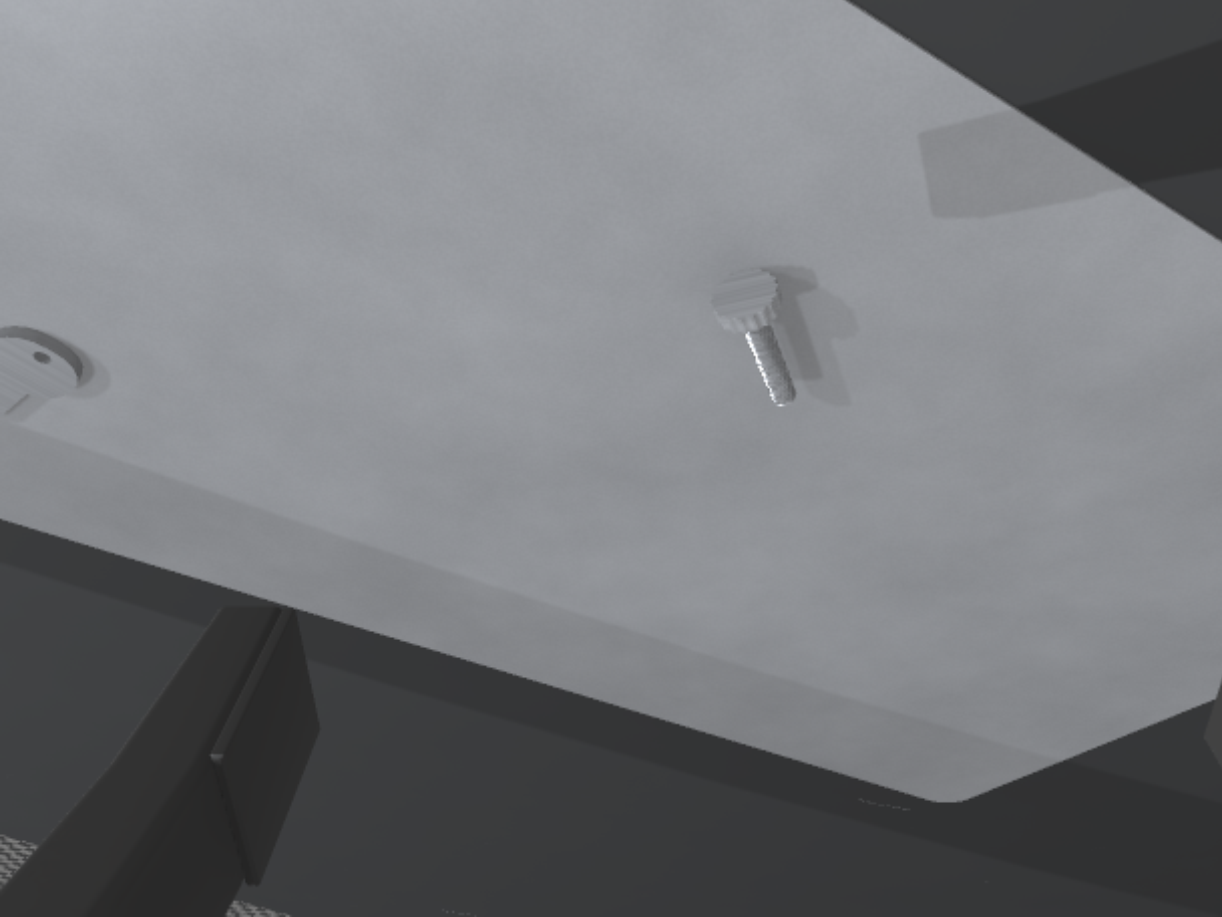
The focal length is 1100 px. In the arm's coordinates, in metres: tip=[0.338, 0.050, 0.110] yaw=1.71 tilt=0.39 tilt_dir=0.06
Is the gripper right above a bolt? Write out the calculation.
Bolt: at (752, 314)
Where the gripper would land: (747, 92)
Offset right in the picture ≈ 0.003 m
Offset up in the picture ≈ -0.043 m
Picture right, in the arm's axes = (cos(yaw), sin(yaw)) = (cos(1.71), sin(1.71)) = (-0.139, 0.990)
Picture up, in the arm's axes = (-sin(yaw), cos(yaw)) = (-0.990, -0.139)
Move = offset right × picture right + offset up × picture up = 0.003 × (-0.139, 0.990) + (-0.043) × (-0.990, -0.139) = (0.042, 0.009) m
Target = tip + move = (0.338, 0.050) + (0.042, 0.009) = (0.380, 0.059) m
Length of the move = √(0.042² + 0.009²) = 0.043 m
Lined up (within 0.02 m)? 0.043 ≥ 0.02, so no
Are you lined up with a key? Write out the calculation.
Key: at (35, 367)
Where the gripper would land: (747, 92)
Offset right in the picture ≈ -0.164 m
Offset up in the picture ≈ -0.074 m
Picture right, in the arm's axes = (cos(yaw), sin(yaw)) = (cos(1.71), sin(1.71)) = (-0.139, 0.990)
Picture up, in the arm's axes = (-sin(yaw), cos(yaw)) = (-0.990, -0.139)
Move = offset right × picture right + offset up × picture up = -0.164 × (-0.139, 0.990) + (-0.074) × (-0.990, -0.139) = (0.096, -0.152) m
Target = tip + move = (0.338, 0.050) + (0.096, -0.152) = (0.434, -0.102) m
Length of the move = √(0.096² + (-0.152)²) = 0.180 m
Lined up (within 0.02 m)? 0.180 ≥ 0.02, so no
